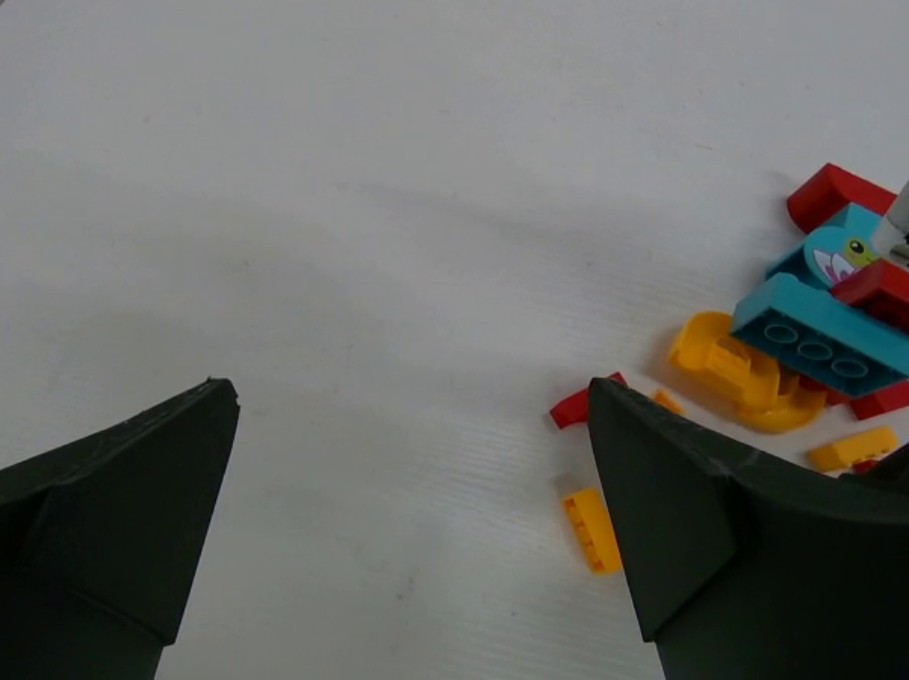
<question>Tell me if the small red plastic brick at 831,188 is on the left or right side of the fingertips as seen in the image. Return JSON.</question>
<answer>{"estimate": "right"}</answer>
<question>Keeping the gripper fixed, does the small red block at 888,399 need to slide rightward to come in line with it? Return JSON.</question>
<answer>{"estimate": false}</answer>
<question>Would going 8cm forward take the gripper's fingertips beyond the small red plastic brick at 831,188? Return JSON.</question>
<answer>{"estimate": false}</answer>
